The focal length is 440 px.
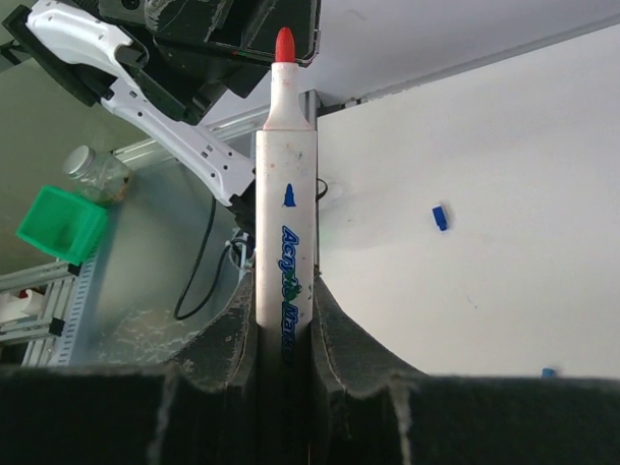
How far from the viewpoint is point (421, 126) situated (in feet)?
2.261

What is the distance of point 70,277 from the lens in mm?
841

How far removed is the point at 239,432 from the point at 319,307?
0.163 feet

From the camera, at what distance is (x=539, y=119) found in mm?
615

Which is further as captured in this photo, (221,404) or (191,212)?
(191,212)

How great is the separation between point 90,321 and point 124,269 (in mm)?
108

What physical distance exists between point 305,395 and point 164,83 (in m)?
0.236

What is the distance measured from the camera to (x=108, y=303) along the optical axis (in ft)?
2.519

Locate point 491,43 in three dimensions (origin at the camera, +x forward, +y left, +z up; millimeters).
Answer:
(740, -301, 316)

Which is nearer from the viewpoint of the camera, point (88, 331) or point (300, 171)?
point (300, 171)

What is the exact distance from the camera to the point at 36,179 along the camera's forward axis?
4.041 feet

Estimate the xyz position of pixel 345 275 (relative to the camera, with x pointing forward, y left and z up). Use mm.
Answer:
(616, -49, -59)

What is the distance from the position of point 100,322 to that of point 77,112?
0.513 m

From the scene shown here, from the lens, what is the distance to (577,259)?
509 mm

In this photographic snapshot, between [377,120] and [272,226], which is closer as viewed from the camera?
[272,226]

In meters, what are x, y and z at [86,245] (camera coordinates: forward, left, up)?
(0.823, 0.432, -0.025)

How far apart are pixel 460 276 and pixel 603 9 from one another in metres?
0.497

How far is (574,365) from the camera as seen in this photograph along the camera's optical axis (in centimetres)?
46.1

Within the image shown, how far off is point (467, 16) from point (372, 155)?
267mm

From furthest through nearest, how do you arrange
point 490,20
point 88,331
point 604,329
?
point 88,331
point 490,20
point 604,329

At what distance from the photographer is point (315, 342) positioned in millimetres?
90

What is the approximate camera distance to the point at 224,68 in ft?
0.805

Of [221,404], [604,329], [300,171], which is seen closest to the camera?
[221,404]
